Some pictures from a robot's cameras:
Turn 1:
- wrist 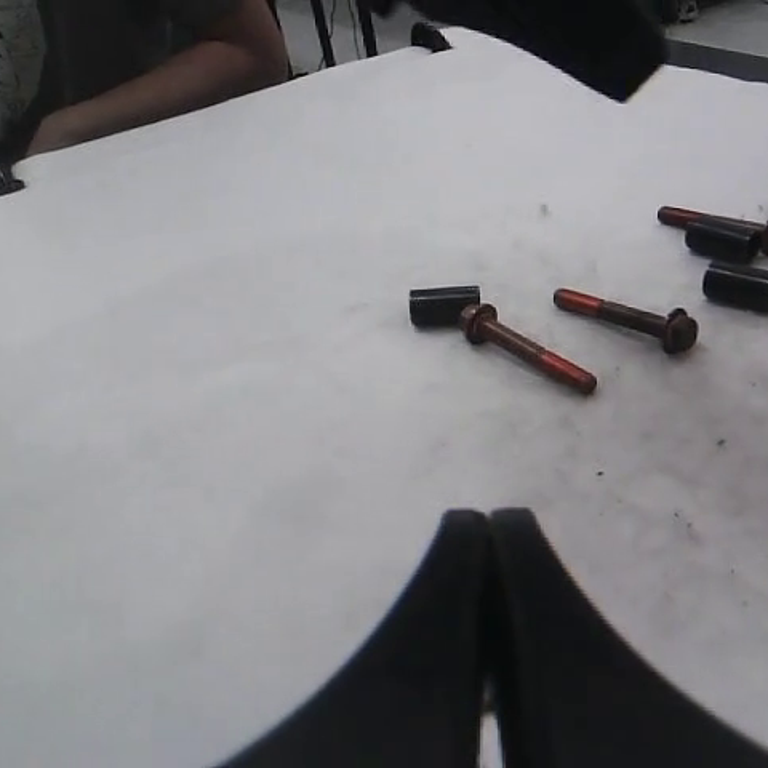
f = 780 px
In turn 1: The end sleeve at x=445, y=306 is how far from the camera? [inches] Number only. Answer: 14.9
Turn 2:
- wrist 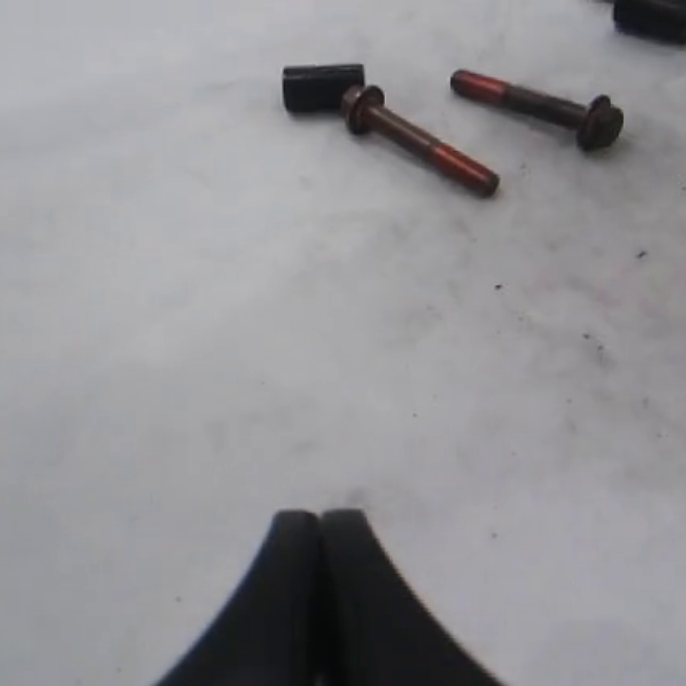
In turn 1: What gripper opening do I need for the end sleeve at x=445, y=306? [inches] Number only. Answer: 0.8
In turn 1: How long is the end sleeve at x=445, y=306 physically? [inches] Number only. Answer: 1.3
